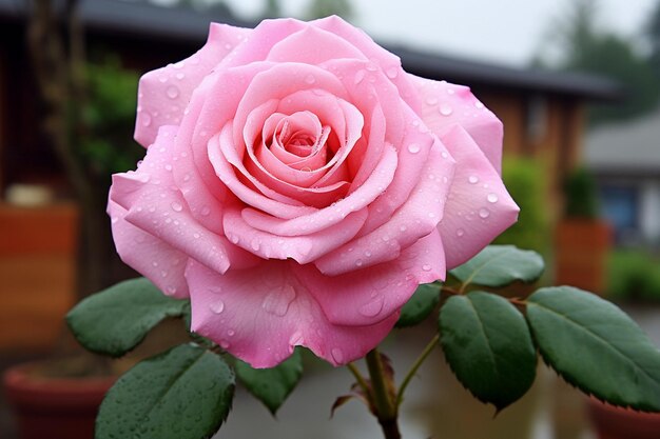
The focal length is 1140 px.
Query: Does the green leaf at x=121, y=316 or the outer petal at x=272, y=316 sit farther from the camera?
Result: the green leaf
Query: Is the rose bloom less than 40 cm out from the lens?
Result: yes
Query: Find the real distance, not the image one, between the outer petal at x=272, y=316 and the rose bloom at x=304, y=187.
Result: around 3.4 cm
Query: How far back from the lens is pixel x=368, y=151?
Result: around 29.7 cm
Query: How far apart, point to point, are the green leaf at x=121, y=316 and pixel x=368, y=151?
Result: around 12.3 cm
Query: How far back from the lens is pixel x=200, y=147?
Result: around 29.7 cm
